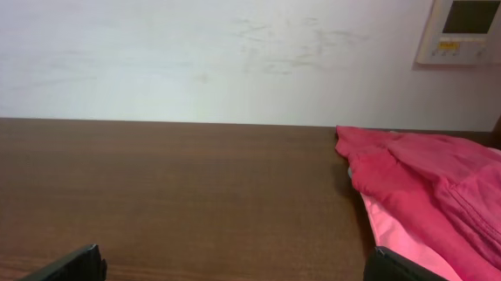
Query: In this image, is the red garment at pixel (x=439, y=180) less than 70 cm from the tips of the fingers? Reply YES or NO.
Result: YES
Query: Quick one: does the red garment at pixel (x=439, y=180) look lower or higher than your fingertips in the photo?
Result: higher
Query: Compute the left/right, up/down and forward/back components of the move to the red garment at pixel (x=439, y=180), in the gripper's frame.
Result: right by 23.5 cm, down by 8.8 cm, forward by 21.2 cm
